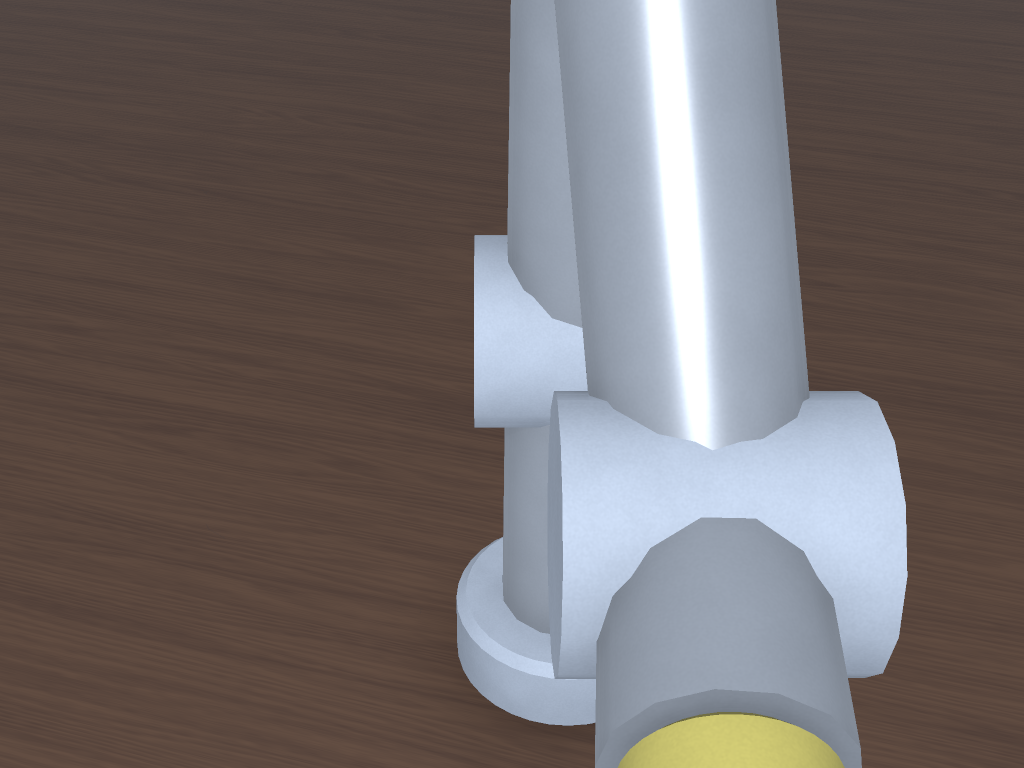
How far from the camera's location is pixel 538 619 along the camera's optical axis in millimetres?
515

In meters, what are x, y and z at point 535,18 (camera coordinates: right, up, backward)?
(0.007, 0.105, -0.370)

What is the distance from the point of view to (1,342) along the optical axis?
2.456 feet

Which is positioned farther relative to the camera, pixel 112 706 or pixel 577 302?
pixel 112 706

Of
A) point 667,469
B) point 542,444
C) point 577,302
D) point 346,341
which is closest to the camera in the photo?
point 667,469

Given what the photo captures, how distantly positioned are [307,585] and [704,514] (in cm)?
34.2

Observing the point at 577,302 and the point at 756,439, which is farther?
the point at 577,302

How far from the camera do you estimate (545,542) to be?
491 mm

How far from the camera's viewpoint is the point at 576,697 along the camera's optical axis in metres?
0.51

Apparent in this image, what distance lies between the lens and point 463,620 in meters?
0.53

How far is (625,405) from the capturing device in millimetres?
296

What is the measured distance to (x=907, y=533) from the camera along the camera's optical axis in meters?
0.62

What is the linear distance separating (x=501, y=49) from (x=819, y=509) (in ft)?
3.03

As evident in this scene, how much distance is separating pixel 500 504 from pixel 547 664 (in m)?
0.14

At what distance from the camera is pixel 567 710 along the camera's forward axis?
0.51 m

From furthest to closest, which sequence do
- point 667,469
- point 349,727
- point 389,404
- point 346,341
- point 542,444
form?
1. point 346,341
2. point 389,404
3. point 349,727
4. point 542,444
5. point 667,469

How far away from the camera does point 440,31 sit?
1.18 meters

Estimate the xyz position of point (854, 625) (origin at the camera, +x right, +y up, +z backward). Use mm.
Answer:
(76, -53, -285)

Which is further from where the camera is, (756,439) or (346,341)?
(346,341)

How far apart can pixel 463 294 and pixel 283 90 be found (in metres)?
0.36

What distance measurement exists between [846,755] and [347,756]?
11.74 inches

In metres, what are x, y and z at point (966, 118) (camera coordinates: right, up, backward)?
(0.363, 0.212, -1.032)

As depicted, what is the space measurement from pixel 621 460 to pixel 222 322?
52.5 cm
